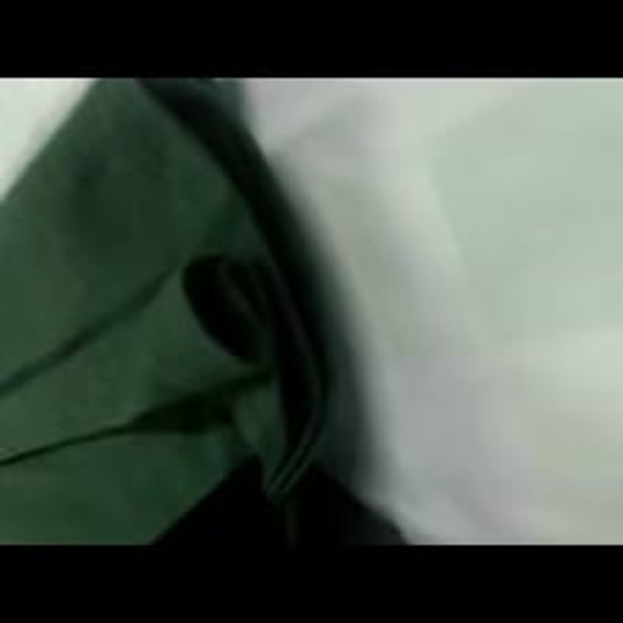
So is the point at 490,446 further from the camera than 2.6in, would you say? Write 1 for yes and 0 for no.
1
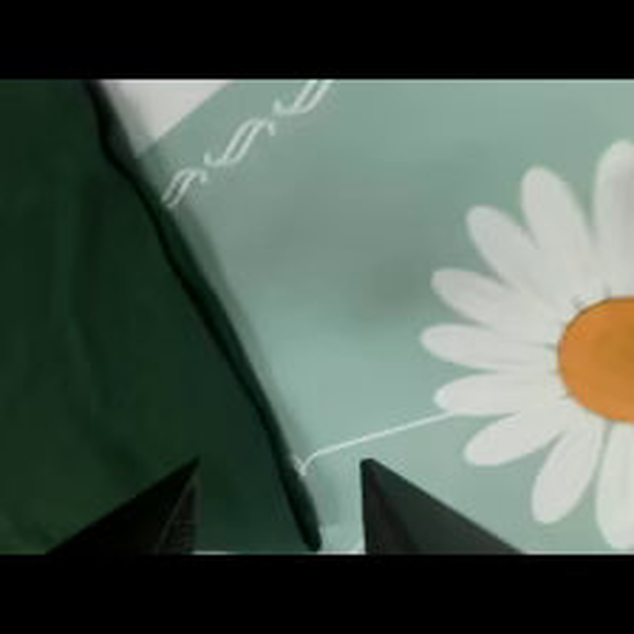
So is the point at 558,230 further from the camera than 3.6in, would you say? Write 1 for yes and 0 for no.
1
